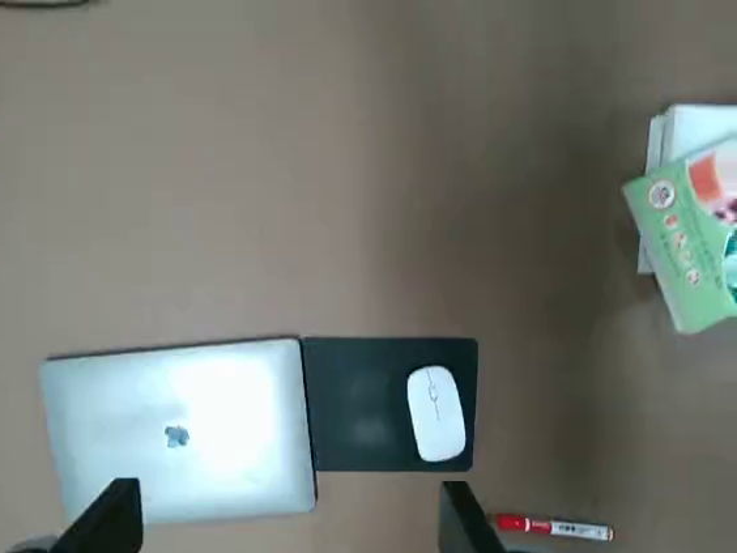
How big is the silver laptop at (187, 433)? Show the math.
Physical size ≈ 30.7 cm
Opposite edges: (51, 446), (307, 423)
Size in the image = √((307 − 51)² + (446 − 423)²) = 257 px
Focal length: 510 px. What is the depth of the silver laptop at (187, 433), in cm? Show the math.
Distance from the camera = focal length × physical size ÷ size in the image = 510 × 30.7 ÷ 257 = 60.9 cm
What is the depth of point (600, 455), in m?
0.612
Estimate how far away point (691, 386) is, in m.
0.603
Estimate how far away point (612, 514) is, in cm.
62.2
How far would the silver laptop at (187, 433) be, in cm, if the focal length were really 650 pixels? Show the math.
Distance from the camera = focal length × physical size ÷ size in the image = 650 × 30.7 ÷ 257 = 77.6 cm
